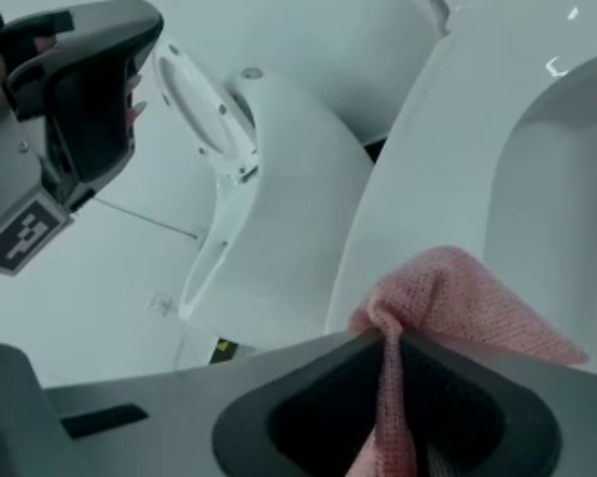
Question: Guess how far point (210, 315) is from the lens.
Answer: 24.6 in

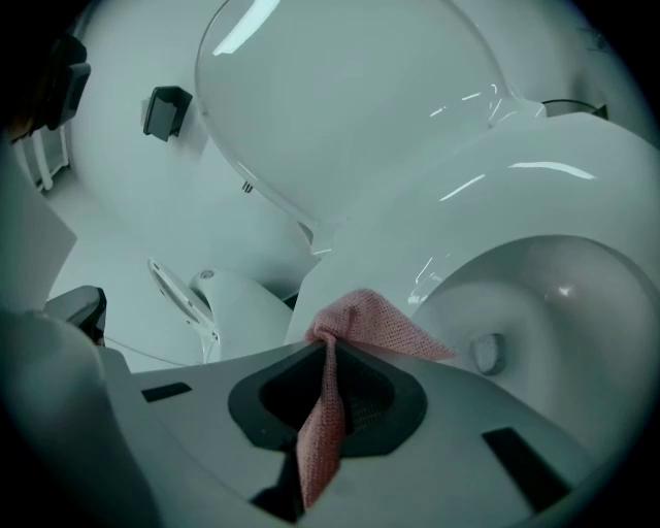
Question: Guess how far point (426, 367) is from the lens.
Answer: 2.5 in

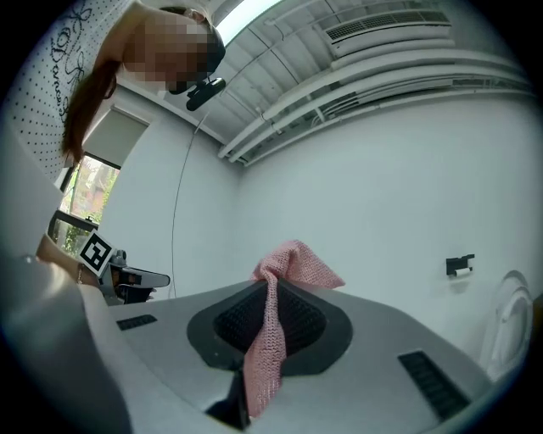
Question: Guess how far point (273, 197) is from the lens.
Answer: 57.3 in

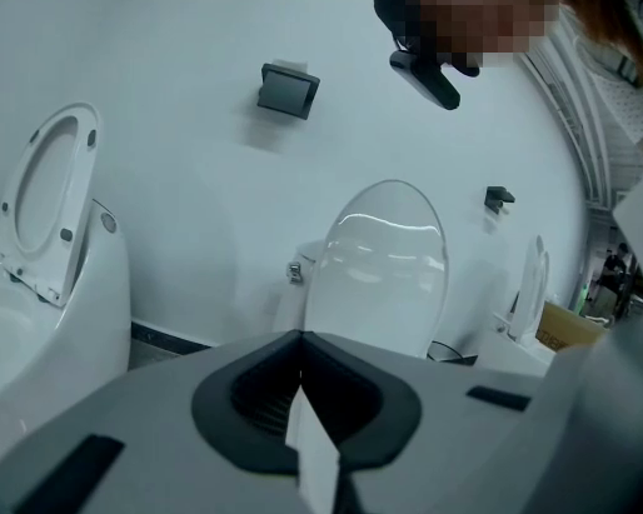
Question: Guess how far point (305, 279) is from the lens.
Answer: 14.6 in

